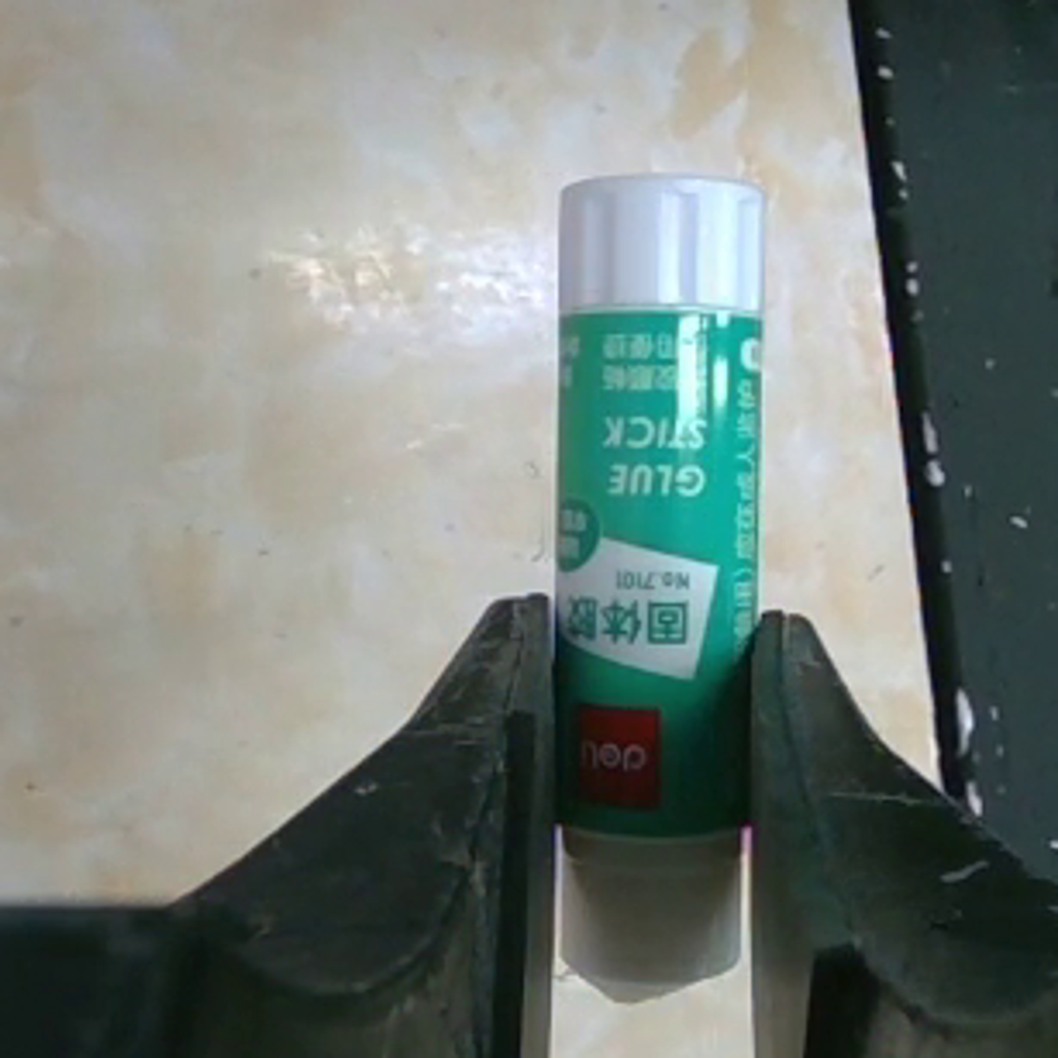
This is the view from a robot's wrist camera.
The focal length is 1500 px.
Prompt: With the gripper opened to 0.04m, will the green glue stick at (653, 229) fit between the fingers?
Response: Yes.

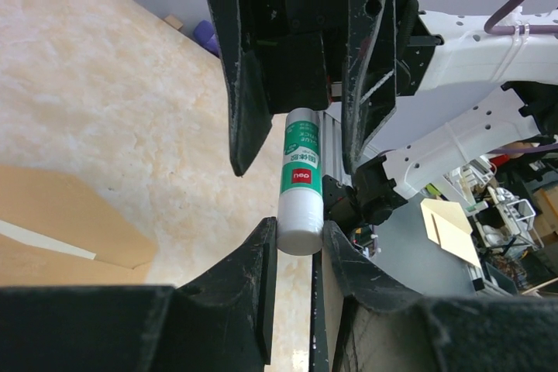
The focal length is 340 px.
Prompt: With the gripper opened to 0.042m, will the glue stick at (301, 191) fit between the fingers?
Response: Yes.

